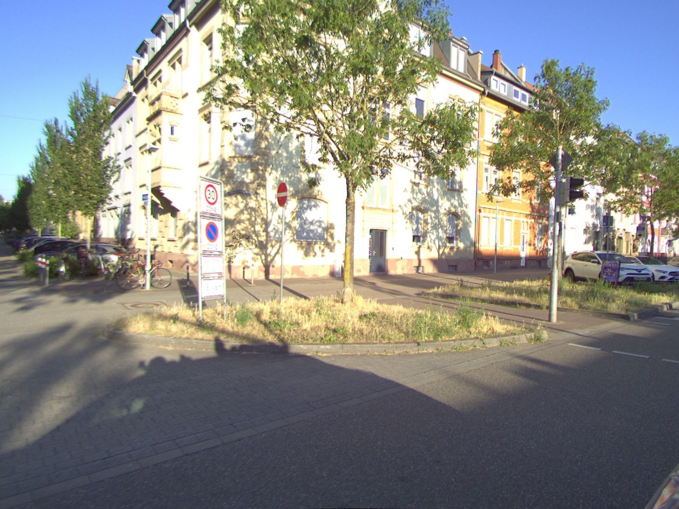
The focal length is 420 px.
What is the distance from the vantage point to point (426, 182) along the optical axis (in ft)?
81.4

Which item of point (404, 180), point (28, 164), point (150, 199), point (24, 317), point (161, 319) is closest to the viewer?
point (161, 319)

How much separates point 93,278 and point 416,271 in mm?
15656

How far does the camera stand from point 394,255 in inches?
909

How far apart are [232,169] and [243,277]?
4.53 m

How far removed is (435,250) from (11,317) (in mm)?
20876

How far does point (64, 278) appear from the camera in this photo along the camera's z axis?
16.7 meters

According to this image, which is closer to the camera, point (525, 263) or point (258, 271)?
point (258, 271)

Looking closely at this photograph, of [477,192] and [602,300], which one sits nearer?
[602,300]

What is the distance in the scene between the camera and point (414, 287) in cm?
1676

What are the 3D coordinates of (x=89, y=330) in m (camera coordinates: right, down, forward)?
(-4.65, 1.37, 8.09)

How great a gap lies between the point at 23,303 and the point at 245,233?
8.58 m

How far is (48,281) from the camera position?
1503 cm

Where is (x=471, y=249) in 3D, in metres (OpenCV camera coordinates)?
(8.88, -0.32, 27.92)

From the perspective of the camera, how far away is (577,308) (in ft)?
35.6

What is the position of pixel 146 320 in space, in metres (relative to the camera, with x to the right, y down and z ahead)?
(-3.41, 1.13, 7.61)

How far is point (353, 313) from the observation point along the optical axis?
825 centimetres

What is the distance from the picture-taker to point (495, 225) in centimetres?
2977

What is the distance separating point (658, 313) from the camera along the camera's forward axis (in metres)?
10.5

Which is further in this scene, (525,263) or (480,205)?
(525,263)

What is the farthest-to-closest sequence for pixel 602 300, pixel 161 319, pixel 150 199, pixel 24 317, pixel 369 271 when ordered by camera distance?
1. pixel 369 271
2. pixel 150 199
3. pixel 602 300
4. pixel 24 317
5. pixel 161 319

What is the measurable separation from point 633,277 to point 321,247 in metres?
13.6

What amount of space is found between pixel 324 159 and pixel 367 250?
10392mm
